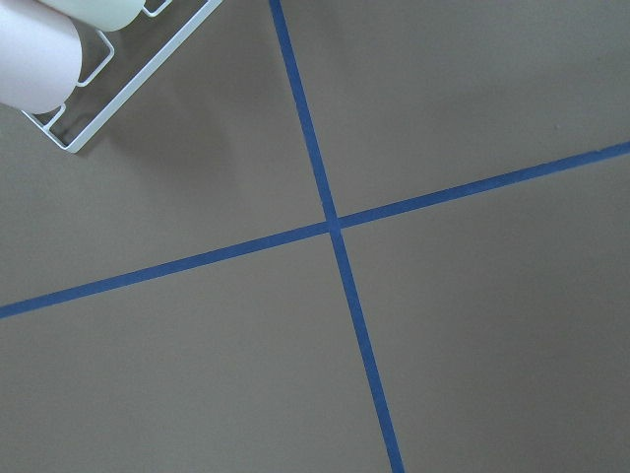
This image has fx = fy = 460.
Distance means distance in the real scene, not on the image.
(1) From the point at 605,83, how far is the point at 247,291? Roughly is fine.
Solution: 14 in
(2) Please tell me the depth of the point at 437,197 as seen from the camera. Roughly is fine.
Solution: 15 in
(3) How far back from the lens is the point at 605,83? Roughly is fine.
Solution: 15 in
